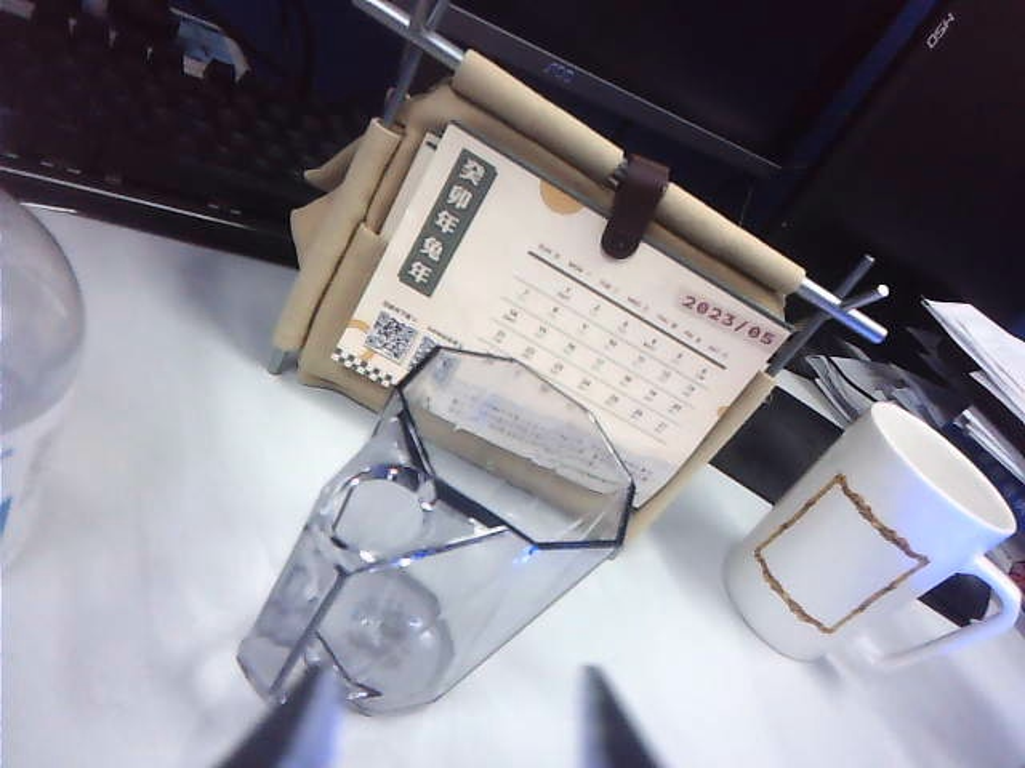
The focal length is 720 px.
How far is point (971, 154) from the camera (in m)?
0.662
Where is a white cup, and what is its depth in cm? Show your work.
Pixel: (851, 546)
Edge pixels: (800, 658), (982, 475)
Apparent span = √((982 − 800)² + (658 − 475)²) = 258 px
Real span ≈ 13.2 cm
Distance from the camera = focal length × real span ÷ apparent span = 720 × 13.2 ÷ 258 = 36.8 cm
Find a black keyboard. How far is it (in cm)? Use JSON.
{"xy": [143, 143], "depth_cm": 36.2}
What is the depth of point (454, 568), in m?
0.186
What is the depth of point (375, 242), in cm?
30.5
